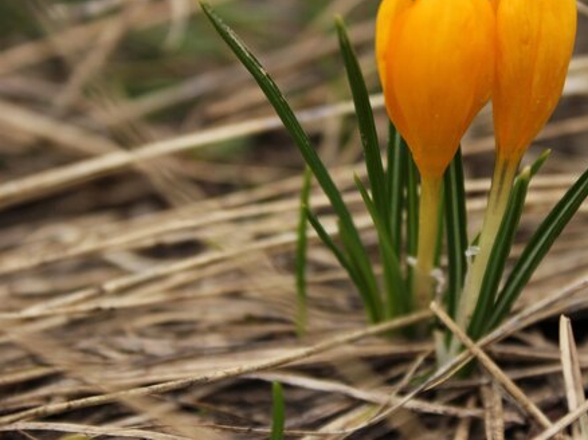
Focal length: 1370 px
**Determine the distance from the green leaf at (314,165) to the yellow crocus flower at (522,83). Answer in a sentence.**
It comes to 2 in.

**The green leaf at (314,165) — real length? Answer in a sentence.**
I'd guess 3 in.

